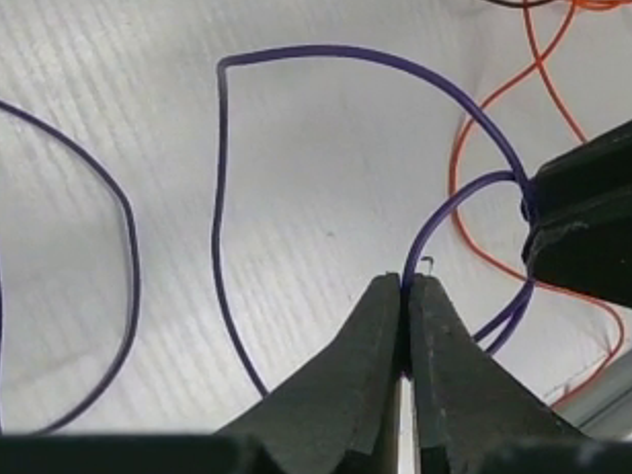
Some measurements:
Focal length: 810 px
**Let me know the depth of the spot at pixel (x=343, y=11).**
26.3 cm.

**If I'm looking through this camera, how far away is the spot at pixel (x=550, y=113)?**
30.5 cm.

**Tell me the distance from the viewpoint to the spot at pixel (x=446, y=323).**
11.8 cm.

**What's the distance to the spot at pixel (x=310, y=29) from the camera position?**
25.9 cm.

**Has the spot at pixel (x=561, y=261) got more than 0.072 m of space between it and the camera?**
Yes.

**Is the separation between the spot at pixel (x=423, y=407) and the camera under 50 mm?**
No.

